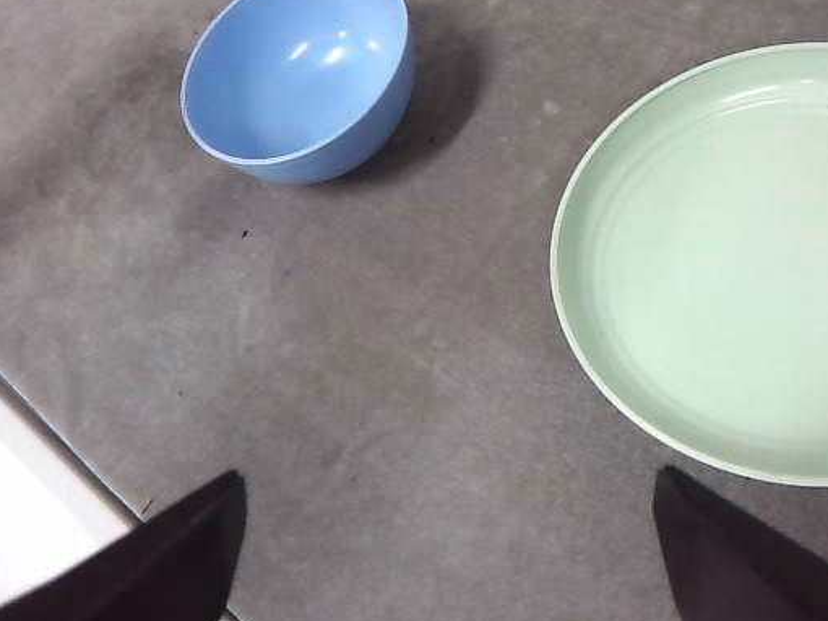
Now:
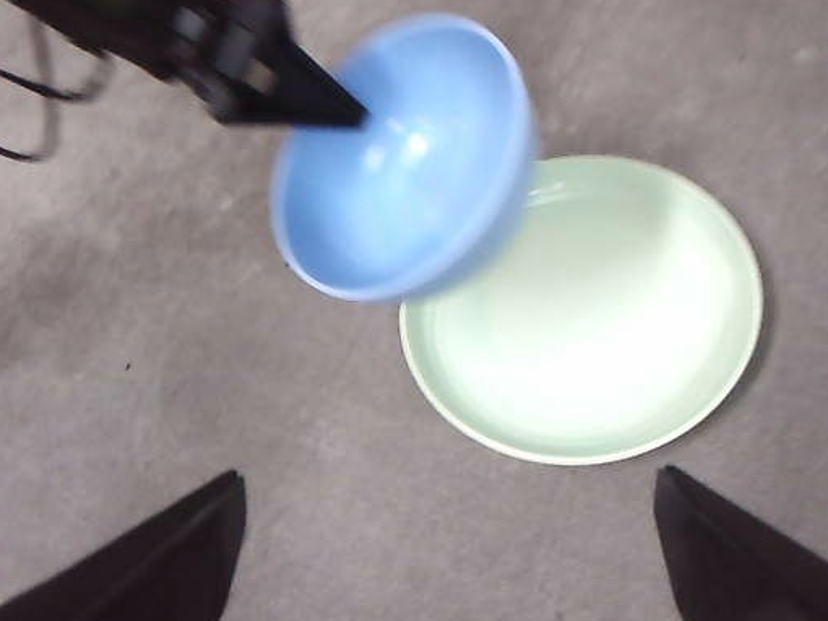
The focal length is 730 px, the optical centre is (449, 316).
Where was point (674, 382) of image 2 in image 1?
out of view
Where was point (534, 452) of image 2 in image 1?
[697, 446]
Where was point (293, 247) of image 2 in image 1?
moved
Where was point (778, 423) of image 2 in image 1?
out of view
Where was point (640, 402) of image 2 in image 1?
out of view
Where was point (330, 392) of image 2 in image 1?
[455, 308]
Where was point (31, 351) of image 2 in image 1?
[152, 198]
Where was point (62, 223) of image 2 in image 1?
hidden
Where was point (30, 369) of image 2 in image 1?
[148, 218]
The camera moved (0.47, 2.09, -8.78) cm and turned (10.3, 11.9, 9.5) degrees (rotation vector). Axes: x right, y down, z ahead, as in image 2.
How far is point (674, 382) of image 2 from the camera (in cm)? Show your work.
Match in image 1: out of view, so can't triangulate
Depth by eye: about 39.8 cm
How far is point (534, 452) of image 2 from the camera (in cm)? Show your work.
Match in image 1: (697, 446)
Lens distortion: small
With the camera's turn undone = (697, 446) rotated by (-10.3, -11.9, -9.5) degrees = (573, 546)
Shift in y = 546 - 452 = 94 px
Pixels from centre = 546 - 316 = 230 px
Depth = (focal length * move down - pixels from centre * move ahead) / shift = (730 * 2.09 - 230 * (-8.78)) / 94 = (1525.7 - (-2019.4)) / 94 = 3545.1 / 94 = 37.7 cm
